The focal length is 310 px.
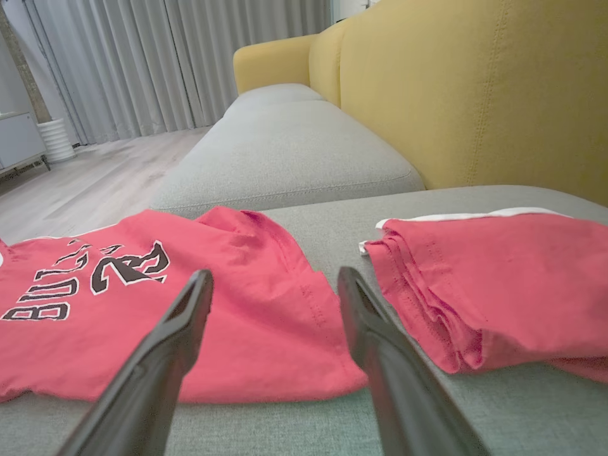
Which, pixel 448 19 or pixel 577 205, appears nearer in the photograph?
pixel 577 205

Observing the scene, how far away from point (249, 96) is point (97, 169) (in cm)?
135.0

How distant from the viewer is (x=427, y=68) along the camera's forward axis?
2.043ft

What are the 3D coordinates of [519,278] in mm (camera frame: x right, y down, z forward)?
(127, 30, 193)

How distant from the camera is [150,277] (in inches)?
9.89

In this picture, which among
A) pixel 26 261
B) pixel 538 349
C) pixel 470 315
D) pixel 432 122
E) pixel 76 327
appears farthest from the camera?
pixel 432 122

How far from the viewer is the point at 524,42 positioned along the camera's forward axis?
0.454m

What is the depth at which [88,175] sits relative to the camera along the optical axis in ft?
7.188

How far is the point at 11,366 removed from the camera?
0.598 feet

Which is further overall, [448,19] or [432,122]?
[432,122]

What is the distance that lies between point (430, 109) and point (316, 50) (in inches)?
68.76

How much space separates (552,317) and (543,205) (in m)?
0.272

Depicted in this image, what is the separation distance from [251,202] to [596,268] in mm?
474

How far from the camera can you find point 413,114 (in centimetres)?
69.2

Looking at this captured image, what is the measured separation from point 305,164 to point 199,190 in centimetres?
21.3

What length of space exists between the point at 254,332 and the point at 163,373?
5.08 inches

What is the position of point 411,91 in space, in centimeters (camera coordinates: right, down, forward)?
(22.2, -28.3, 69.7)

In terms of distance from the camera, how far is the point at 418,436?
0.182 ft

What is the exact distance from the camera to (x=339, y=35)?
4.812 ft

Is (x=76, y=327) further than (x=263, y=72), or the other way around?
(x=263, y=72)

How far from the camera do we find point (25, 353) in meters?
0.193

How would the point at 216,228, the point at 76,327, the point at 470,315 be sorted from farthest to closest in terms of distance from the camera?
1. the point at 216,228
2. the point at 76,327
3. the point at 470,315

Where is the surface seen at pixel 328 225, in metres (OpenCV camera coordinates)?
(0.026, -0.002, 0.348)
